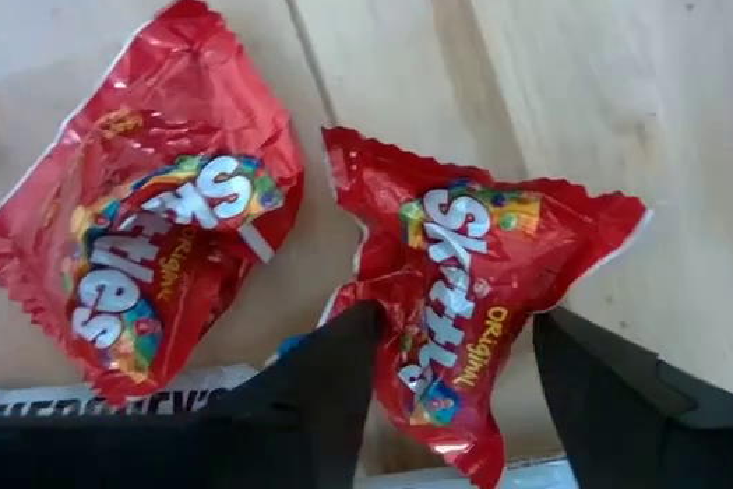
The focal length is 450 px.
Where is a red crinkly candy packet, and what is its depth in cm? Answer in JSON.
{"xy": [123, 239], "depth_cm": 9.4}
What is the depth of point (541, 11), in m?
0.12
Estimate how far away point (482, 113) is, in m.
0.12
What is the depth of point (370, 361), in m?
0.09
